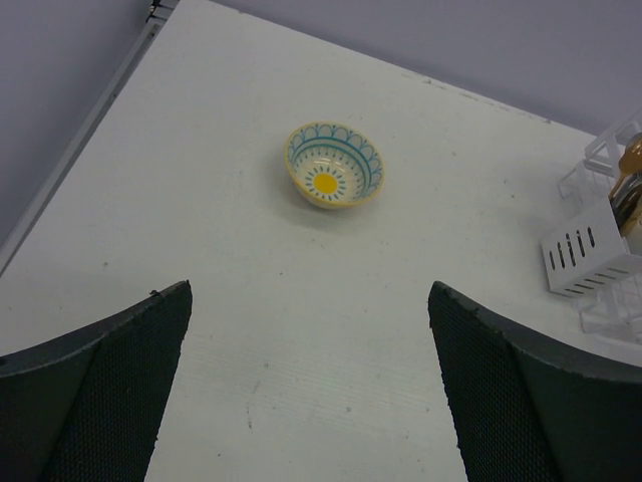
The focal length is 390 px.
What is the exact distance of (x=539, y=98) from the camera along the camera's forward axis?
687mm

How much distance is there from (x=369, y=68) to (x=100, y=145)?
16.46 inches

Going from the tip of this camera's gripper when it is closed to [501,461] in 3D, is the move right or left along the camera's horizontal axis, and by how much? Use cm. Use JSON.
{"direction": "right", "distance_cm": 4.8}

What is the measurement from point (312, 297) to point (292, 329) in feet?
0.14

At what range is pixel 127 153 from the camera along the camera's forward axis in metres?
0.46

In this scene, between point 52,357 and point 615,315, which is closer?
point 52,357

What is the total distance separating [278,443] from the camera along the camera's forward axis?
358mm

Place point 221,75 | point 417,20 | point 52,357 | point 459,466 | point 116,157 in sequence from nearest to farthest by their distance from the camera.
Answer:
point 52,357 < point 459,466 < point 116,157 < point 221,75 < point 417,20

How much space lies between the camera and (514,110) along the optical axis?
68.3 cm

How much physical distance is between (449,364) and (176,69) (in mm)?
556

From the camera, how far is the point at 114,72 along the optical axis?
0.54 meters

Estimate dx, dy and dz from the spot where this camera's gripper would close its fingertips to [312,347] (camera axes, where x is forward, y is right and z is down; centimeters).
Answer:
(25.9, -0.7, 8.3)

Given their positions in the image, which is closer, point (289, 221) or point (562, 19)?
point (289, 221)

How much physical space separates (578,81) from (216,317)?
0.69 metres

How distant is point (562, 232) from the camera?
1.669 ft

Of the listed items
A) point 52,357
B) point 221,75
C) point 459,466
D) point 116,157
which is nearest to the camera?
point 52,357

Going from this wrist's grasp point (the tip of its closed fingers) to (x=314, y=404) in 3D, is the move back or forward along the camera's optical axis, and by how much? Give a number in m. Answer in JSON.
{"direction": "forward", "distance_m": 0.234}

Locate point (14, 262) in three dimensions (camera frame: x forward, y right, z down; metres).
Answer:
(0.373, -0.302, 0.018)

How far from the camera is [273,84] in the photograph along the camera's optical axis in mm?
569

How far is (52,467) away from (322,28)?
2.265 ft

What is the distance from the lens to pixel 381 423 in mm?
389

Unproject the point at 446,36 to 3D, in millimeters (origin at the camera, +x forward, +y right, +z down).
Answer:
(619, 191, -331)

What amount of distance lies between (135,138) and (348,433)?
1.351 feet

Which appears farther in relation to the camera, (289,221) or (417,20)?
(417,20)

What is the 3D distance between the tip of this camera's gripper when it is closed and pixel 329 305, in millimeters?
288

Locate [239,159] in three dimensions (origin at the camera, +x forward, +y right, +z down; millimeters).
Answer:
(493, -111, -107)

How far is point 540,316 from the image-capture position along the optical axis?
0.50m
